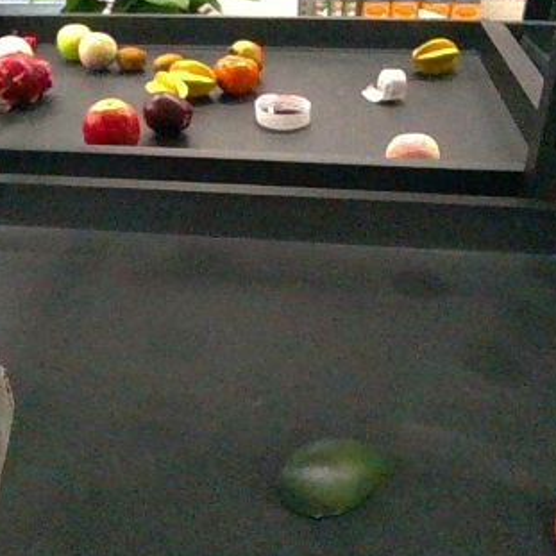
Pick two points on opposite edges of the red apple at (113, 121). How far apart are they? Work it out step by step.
True size ≈ 8.9 cm
Opposite edges: (83, 121), (138, 121)
Apparent size = 138 − 83 = 55 px
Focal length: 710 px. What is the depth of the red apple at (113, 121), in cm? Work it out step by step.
Distance = focal length × true size ÷ apparent size = 710 × 8.9 ÷ 55 = 114.9 cm
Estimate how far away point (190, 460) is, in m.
0.63
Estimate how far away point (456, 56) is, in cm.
157.4
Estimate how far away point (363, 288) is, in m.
0.84
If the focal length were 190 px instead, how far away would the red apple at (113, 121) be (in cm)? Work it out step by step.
Distance = focal length × true size ÷ apparent size = 190 × 8.9 ÷ 55 = 30.7 cm
